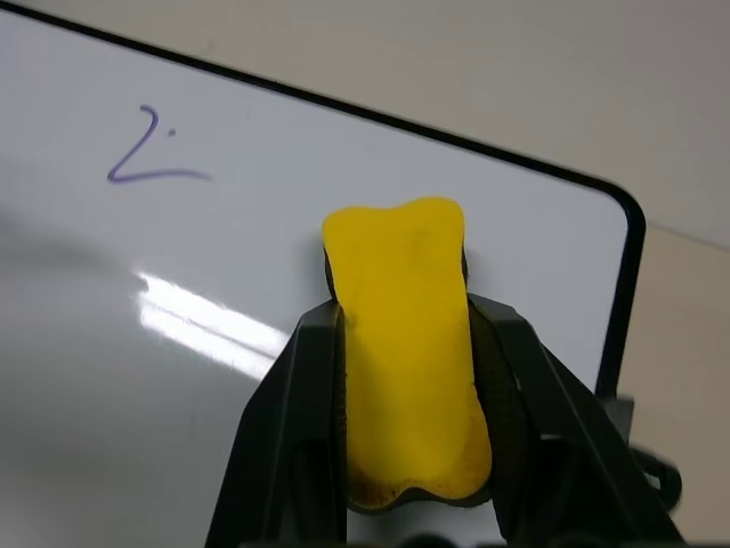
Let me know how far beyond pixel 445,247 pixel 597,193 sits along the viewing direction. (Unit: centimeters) 3.5
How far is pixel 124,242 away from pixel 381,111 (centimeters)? 9.4
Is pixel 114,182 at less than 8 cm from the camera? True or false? False
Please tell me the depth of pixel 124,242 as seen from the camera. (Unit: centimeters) 13.5
